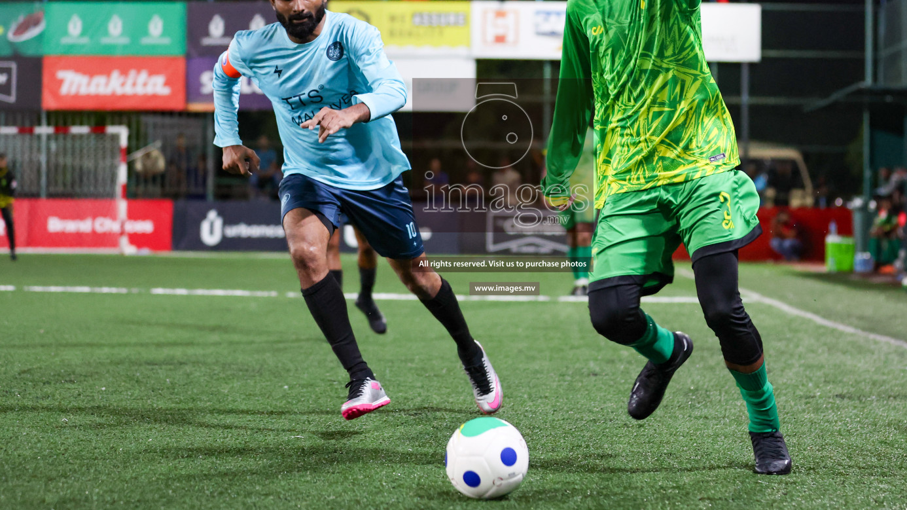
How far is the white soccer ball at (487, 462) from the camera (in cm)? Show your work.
Endpoints: (445, 457), (528, 457)
Physical span ~ 27.3 cm
Apparent span = 528 - 445 = 83 px
Focal length ~ 920 px
Depth = focal length * physical span / apparent span = 920 * 27.3 / 83 = 302.6 cm
